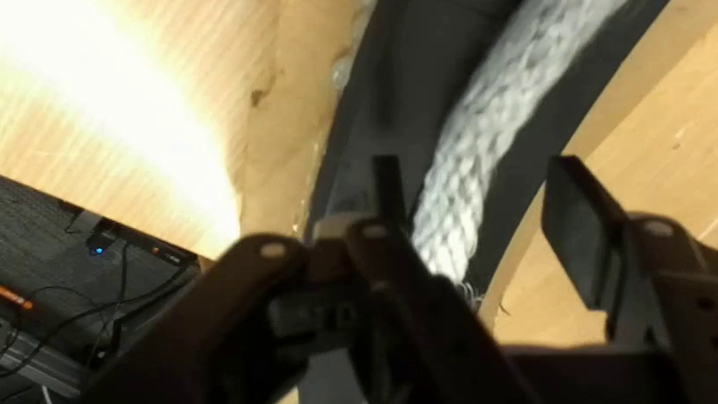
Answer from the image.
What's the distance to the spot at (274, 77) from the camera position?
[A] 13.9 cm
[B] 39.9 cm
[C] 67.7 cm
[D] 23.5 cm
D
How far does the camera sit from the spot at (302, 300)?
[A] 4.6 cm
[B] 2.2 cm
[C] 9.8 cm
C
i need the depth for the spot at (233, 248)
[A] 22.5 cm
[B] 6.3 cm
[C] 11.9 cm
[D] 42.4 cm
C
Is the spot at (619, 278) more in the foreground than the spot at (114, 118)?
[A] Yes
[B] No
A
